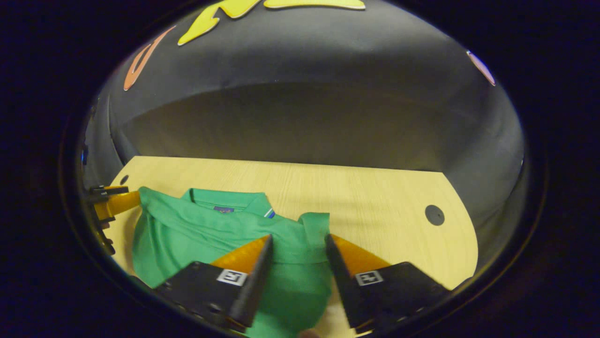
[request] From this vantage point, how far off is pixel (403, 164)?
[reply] around 26.7 centimetres
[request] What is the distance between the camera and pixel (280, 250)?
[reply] around 14.1 centimetres
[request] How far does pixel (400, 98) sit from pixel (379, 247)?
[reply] around 23.5 centimetres
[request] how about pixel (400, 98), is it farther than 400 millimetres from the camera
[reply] no
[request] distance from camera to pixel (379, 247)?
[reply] around 15.4 centimetres
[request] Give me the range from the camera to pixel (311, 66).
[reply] around 14.1 centimetres
